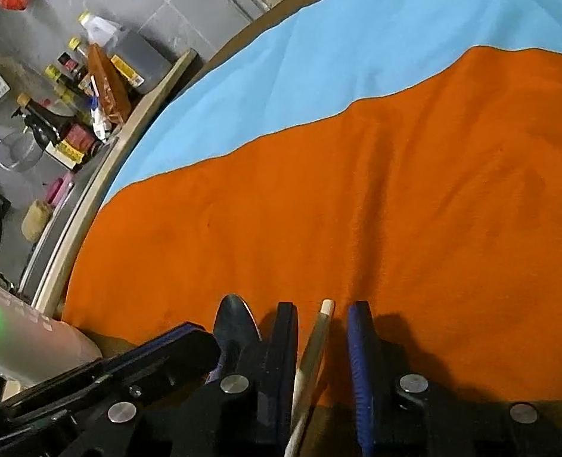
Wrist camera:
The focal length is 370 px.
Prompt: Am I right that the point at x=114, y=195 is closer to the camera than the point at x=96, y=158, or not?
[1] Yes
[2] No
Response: 1

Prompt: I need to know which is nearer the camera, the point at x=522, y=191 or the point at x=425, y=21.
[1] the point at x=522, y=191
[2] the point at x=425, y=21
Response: 1

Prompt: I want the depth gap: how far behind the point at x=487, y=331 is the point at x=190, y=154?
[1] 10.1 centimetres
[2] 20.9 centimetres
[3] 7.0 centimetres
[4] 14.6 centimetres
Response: 2

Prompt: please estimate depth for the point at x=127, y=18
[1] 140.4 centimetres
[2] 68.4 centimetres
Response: 2

